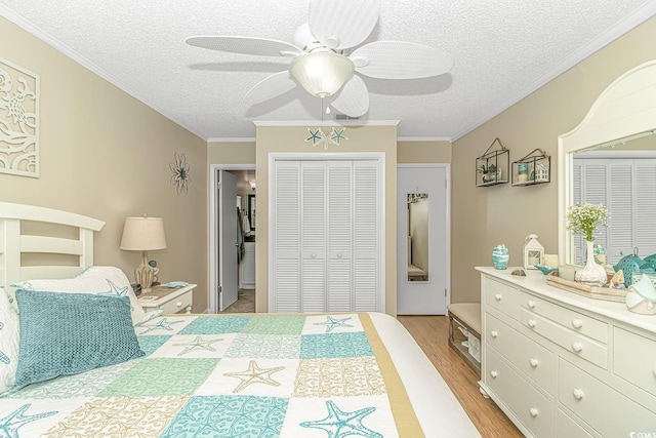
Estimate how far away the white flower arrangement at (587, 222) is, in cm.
188.9
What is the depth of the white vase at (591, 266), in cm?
175.8
